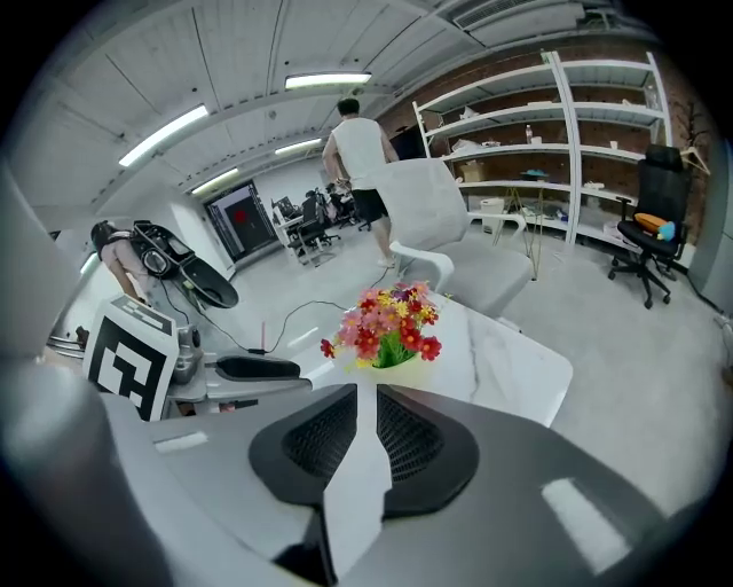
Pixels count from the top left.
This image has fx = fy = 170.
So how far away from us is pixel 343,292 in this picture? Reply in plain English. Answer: 5.3 feet from the camera.
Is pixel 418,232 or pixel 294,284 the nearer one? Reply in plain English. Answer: Looks like pixel 418,232.
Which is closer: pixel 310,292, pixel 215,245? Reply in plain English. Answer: pixel 310,292
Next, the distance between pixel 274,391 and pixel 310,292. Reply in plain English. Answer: About 5.9 feet.
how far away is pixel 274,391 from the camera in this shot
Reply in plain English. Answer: Maybe 0.4 feet.
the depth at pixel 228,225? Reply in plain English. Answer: It's about 15.1 feet away.
